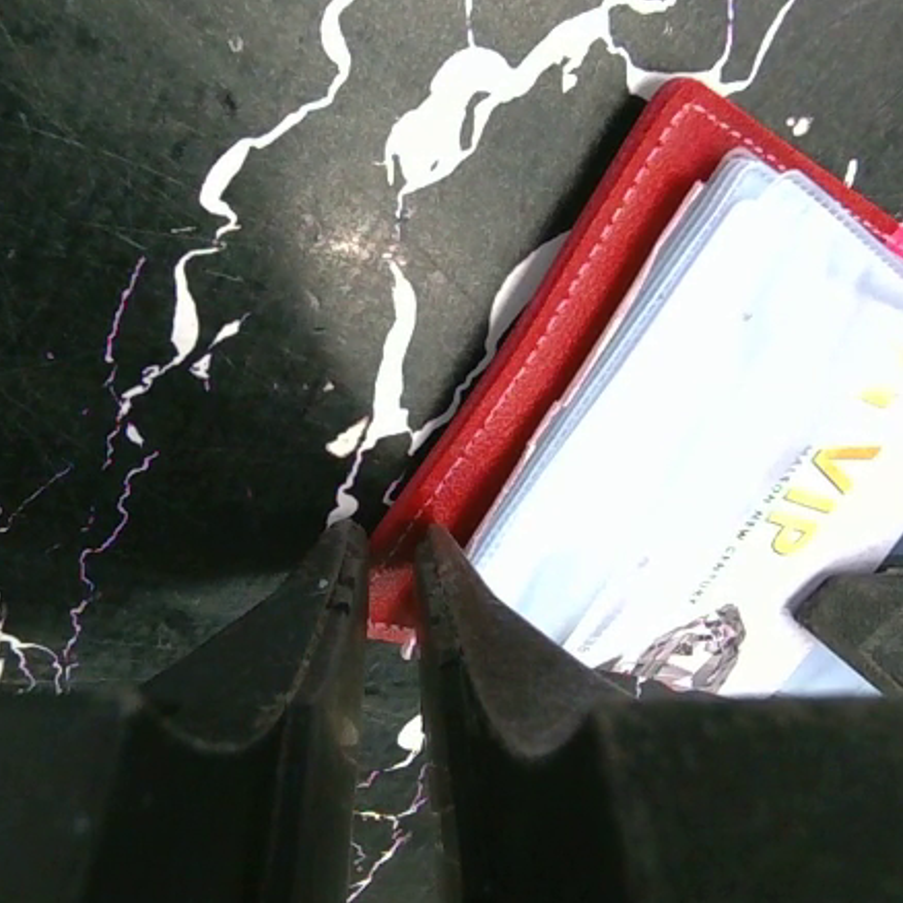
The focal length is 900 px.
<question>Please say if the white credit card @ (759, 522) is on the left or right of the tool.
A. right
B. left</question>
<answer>A.</answer>
